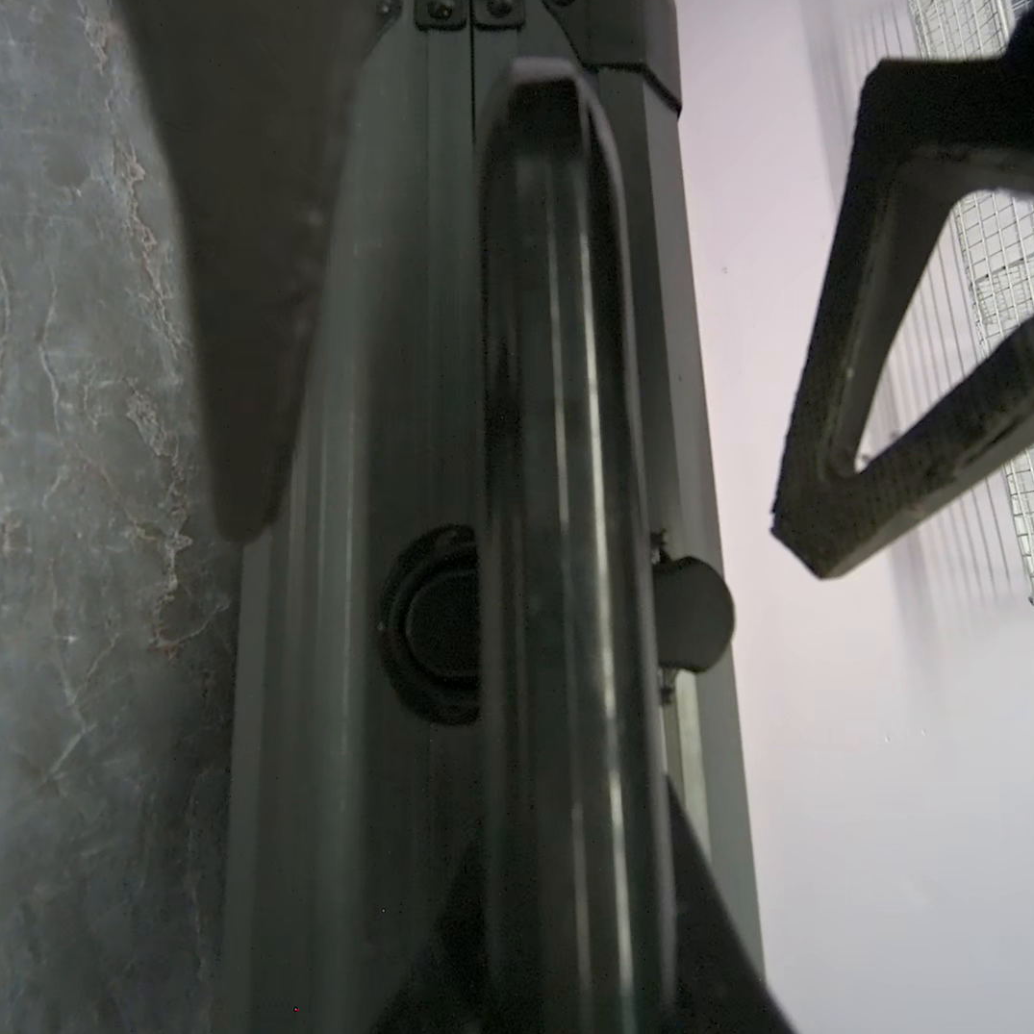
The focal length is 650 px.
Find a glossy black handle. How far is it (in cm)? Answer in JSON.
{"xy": [578, 844], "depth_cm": 5.5}
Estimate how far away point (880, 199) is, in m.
0.09
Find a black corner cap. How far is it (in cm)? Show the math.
Location: (610, 3)
Endpoints: (555, 19), (675, 10)
Apparent span = √((675 - 555)² + (19 - 10)²) = 120 px
Actual span ≈ 2.8 cm
Distance from the camera = focal length × actual span / apparent span = 650 × 2.8 / 120 = 15.2 cm
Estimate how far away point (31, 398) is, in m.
0.20
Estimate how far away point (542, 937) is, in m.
0.05
